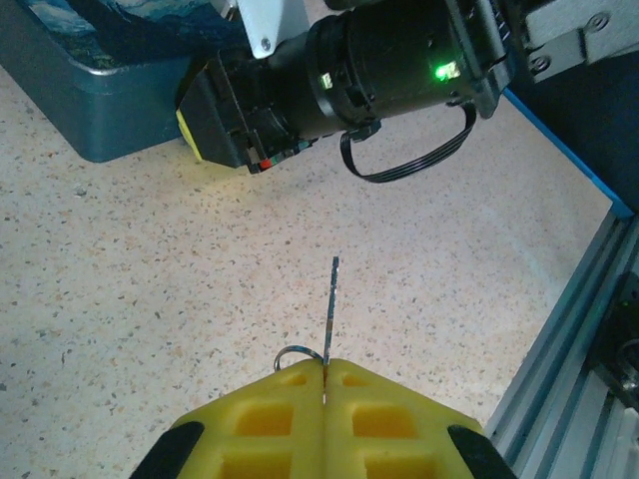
depth of pixel column 435, row 202 (mm): 397
depth of pixel column 547, row 225 (mm): 473
depth of pixel column 253, row 375 (mm): 225
depth of pixel column 369, row 221 (mm): 338
depth of pixel column 84, row 374 (mm): 190
